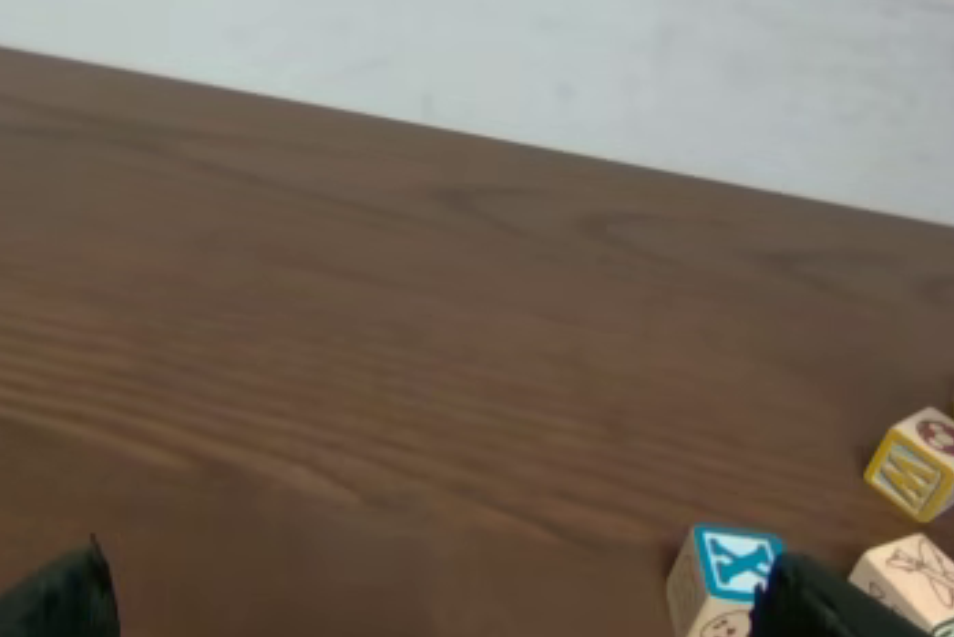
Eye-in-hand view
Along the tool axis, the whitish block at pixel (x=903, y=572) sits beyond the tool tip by 148 mm.
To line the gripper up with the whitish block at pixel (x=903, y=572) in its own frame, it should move 153 mm to the right and 140 mm down.
